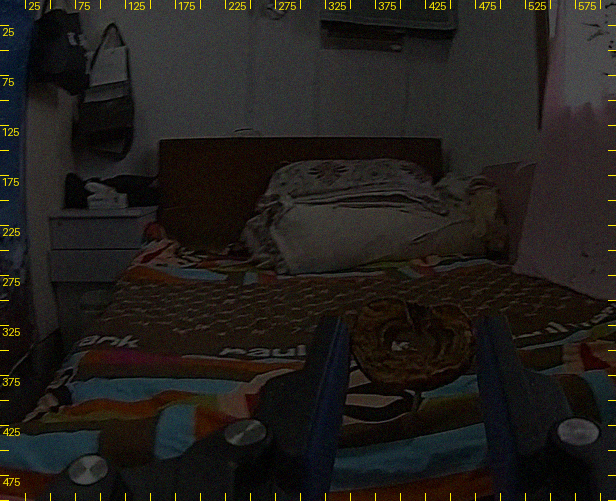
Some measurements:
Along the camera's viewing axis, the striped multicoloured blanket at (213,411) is 62 cm out.
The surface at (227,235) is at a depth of 241 cm.
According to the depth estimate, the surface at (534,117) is 184 cm from the camera.
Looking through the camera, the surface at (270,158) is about 246 cm away.
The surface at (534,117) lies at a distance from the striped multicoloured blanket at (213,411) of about 172 cm.
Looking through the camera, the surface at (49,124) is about 199 cm away.
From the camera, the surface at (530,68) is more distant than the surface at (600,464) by 177 cm.
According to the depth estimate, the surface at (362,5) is 245 cm from the camera.
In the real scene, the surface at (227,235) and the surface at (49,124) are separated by 96 cm, point to point.
